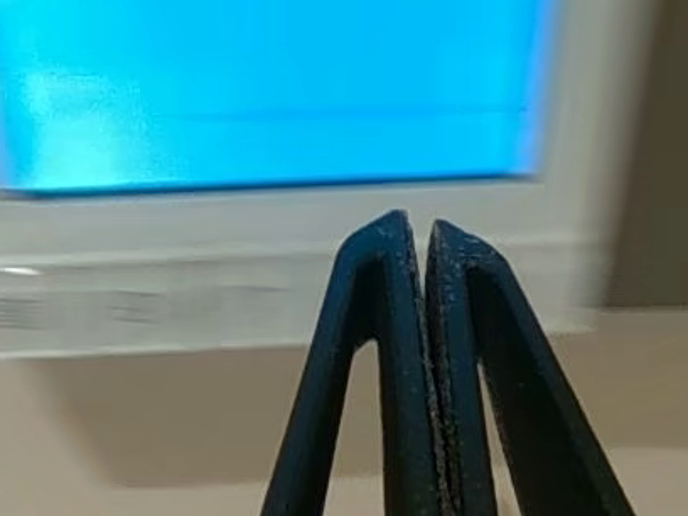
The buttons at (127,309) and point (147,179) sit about 0.020 m from each other.
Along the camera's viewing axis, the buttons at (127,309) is 0.148 m out.
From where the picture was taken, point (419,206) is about 0.143 m away.
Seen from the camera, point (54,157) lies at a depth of 0.135 m.
